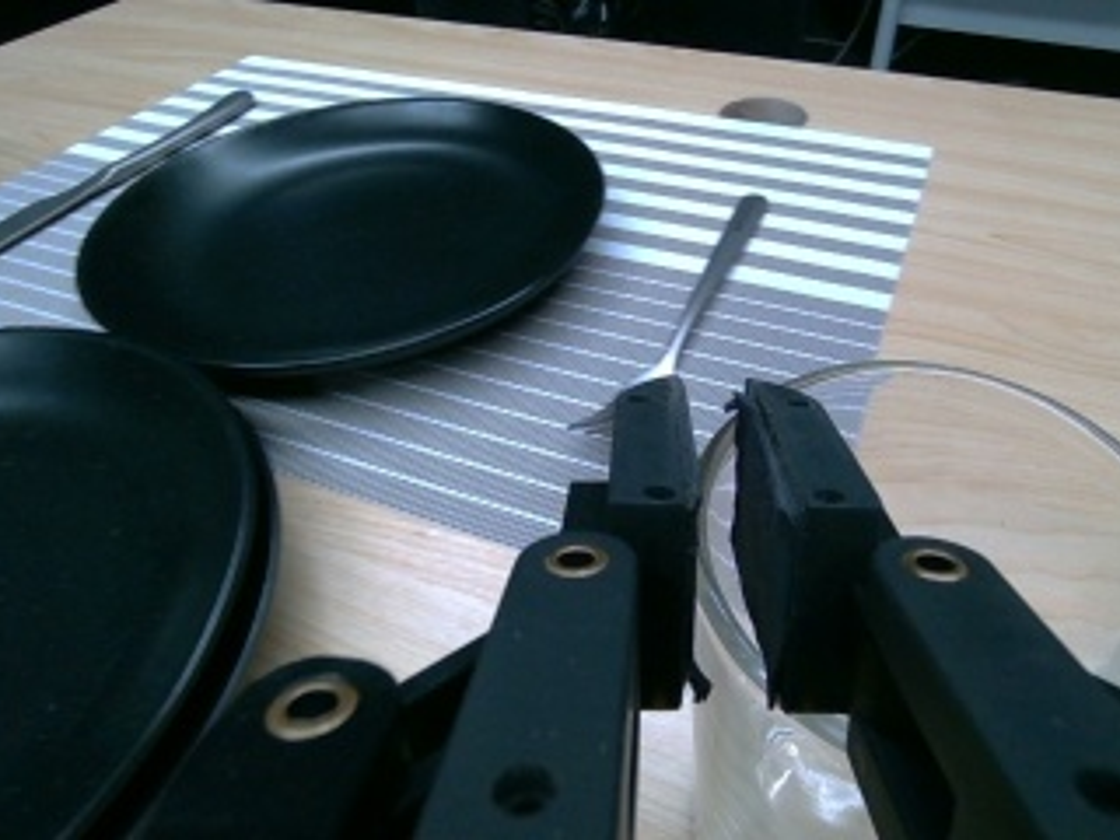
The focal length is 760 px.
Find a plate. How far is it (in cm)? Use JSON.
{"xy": [365, 225], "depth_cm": 33.7}
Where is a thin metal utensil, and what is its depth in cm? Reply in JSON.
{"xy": [750, 204], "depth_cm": 34.9}
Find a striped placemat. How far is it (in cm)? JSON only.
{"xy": [432, 435], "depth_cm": 25.7}
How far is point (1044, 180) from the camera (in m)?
0.366
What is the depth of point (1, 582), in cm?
20.1
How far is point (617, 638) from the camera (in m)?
0.063
